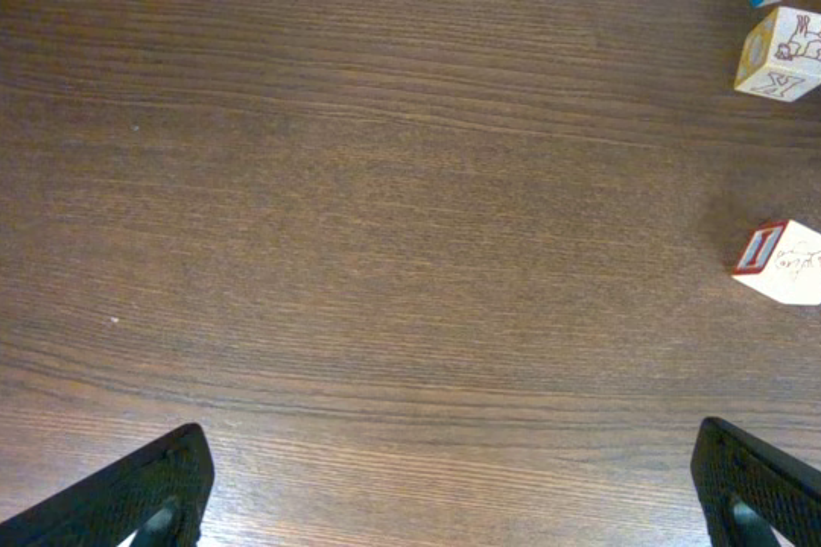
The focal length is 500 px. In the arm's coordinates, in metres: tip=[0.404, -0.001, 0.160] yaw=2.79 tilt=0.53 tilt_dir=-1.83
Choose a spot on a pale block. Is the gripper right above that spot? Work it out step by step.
Pale block: pixel (791, 260)
Where the gripper would land: (471, 360)
Gap right in the picture ≈ 0.148 m
Gap up in the picture ≈ 0.051 m
Picture right, in the arm's axes = (cos(yaw), sin(yaw)) = (cos(2.79), sin(2.79)) = (-0.939, 0.344)
Picture up, in the arm's axes = (-sin(yaw), cos(yaw)) = (-0.344, -0.939)
Move = gap right × picture right + gap up × picture up = 0.148 × (-0.939, 0.344) + 0.051 × (-0.344, -0.939) = (-0.157, 0.003) m
Target = tip + move = (0.404, -0.001) + (-0.157, 0.003) = (0.247, 0.002) m
Distance to move = √((-0.157)² + 0.003²) = 0.157 m
Lined up (within 0.02 m)? 0.157 ≥ 0.02, so no
